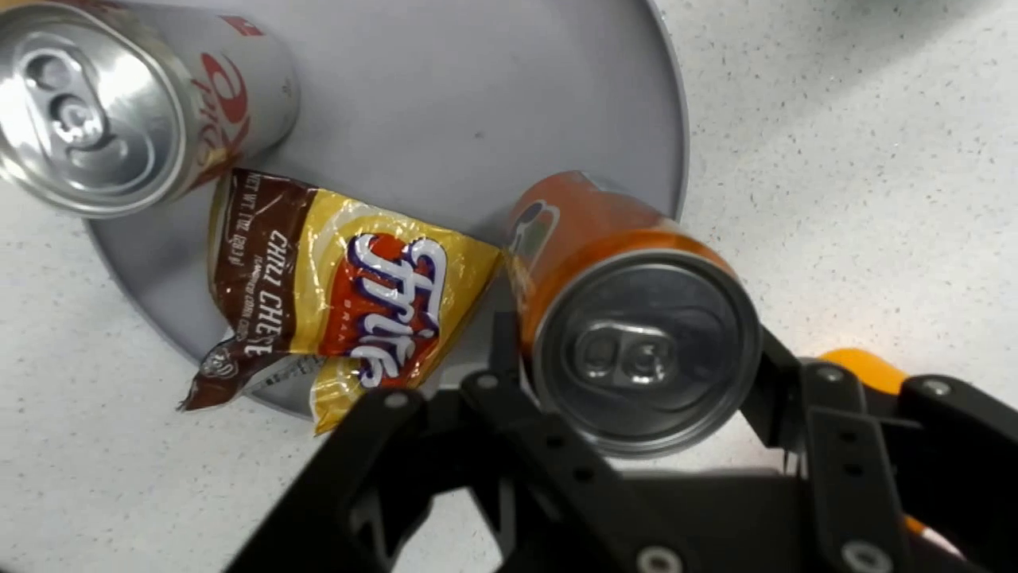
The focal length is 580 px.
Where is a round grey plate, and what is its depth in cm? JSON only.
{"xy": [472, 96], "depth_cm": 25.6}
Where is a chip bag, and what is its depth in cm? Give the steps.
Pixel: (347, 285)
Edges: (211, 289), (457, 332)
Apparent size = sqrt((457 - 211)**2 + (332 - 289)**2) = 250 px
Real size ~ 11.3 cm
Depth = focal length * real size / apparent size = 580 * 11.3 / 250 = 26.2 cm
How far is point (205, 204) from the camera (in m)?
0.265
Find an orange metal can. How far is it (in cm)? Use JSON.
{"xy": [641, 337], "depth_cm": 14.6}
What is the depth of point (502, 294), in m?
0.286
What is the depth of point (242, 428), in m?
0.320
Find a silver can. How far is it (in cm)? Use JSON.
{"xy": [149, 92], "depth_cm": 14.9}
